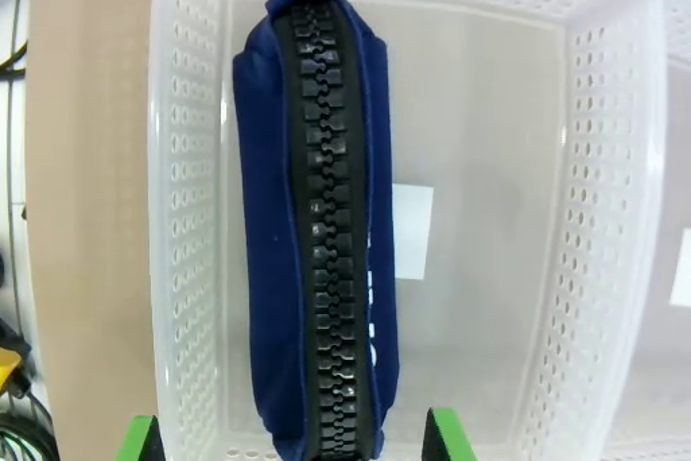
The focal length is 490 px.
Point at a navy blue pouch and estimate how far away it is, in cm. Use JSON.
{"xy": [310, 69], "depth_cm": 15.6}
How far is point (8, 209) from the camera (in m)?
0.418
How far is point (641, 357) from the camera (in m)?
0.258
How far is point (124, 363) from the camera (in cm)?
29.4
